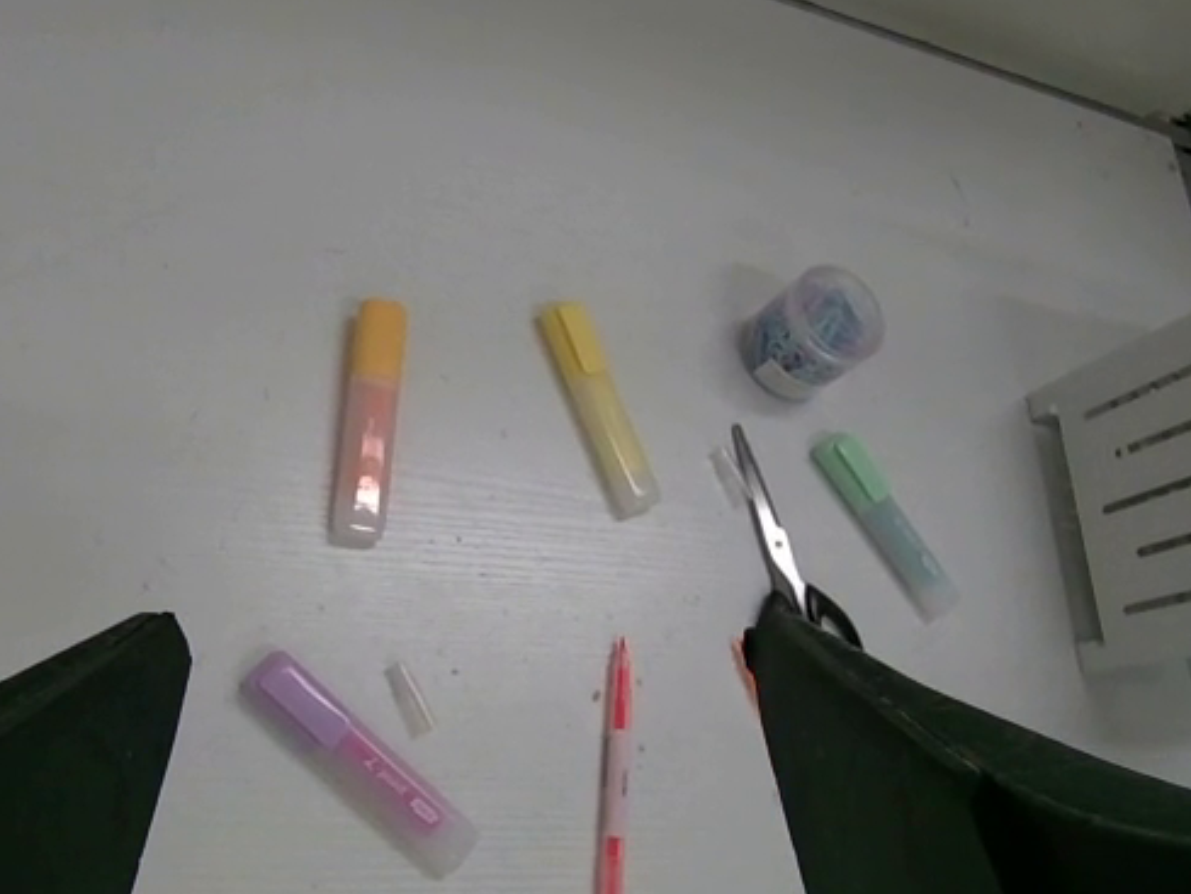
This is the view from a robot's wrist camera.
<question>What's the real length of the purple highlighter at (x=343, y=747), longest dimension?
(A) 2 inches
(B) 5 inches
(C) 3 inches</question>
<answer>(B)</answer>
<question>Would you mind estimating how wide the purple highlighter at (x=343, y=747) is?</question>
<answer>1 inch</answer>
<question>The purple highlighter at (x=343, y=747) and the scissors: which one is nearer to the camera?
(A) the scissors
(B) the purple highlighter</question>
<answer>(B)</answer>
